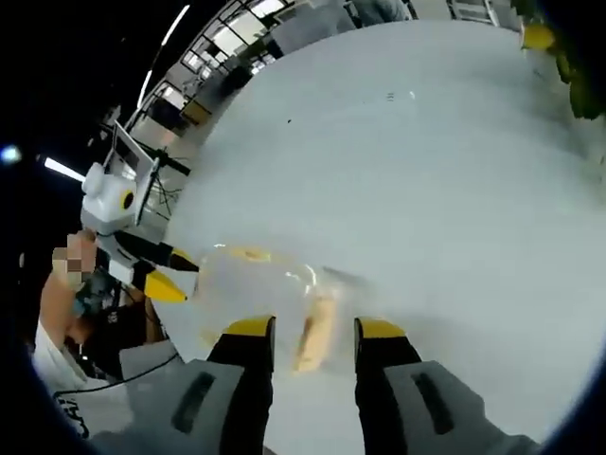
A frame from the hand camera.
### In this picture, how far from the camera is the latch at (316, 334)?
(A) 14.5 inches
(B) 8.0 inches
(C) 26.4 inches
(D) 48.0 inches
B

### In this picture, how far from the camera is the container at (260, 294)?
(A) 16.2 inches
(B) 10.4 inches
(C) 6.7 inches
B

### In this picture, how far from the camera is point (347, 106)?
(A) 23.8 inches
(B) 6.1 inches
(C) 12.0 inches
C

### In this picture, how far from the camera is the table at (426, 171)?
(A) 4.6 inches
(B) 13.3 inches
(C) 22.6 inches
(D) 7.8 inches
D

